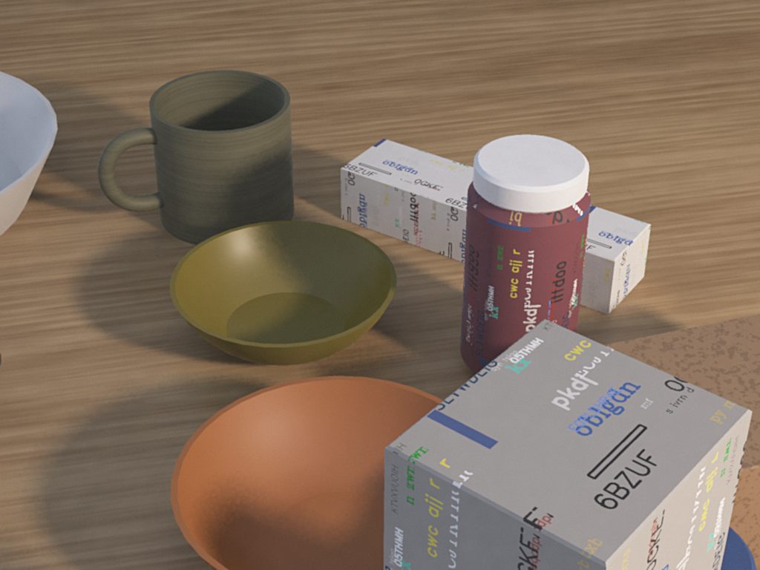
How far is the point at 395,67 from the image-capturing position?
1.05 m

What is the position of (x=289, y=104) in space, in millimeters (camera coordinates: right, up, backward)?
(-55, 109, -828)

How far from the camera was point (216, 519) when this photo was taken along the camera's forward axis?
622mm

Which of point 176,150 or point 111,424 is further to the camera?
point 176,150

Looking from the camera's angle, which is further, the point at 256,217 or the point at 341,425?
the point at 256,217

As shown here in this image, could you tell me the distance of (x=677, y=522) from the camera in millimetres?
354

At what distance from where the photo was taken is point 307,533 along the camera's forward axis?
632 mm

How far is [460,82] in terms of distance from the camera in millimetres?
1032

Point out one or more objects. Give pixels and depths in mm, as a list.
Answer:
- mug [212, 162]: 807 mm

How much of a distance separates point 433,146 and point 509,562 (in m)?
0.63

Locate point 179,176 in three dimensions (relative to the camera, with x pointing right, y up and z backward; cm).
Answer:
(-12.0, 6.5, -82.0)

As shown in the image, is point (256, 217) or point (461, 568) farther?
point (256, 217)

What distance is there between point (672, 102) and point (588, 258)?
0.917ft

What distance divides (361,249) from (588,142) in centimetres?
24.4

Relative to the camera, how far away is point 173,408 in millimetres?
713

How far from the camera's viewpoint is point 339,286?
788 millimetres

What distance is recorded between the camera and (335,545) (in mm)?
626

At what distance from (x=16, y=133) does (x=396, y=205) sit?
27.4 cm
